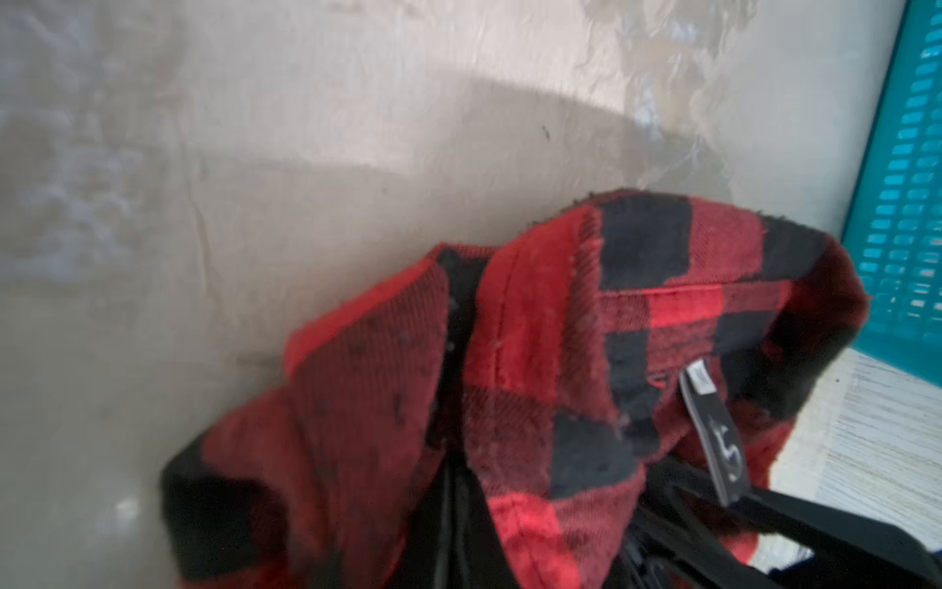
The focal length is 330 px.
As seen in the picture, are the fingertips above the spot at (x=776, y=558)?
yes

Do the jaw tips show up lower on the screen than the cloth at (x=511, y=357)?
yes

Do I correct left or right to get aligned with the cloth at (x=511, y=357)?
right

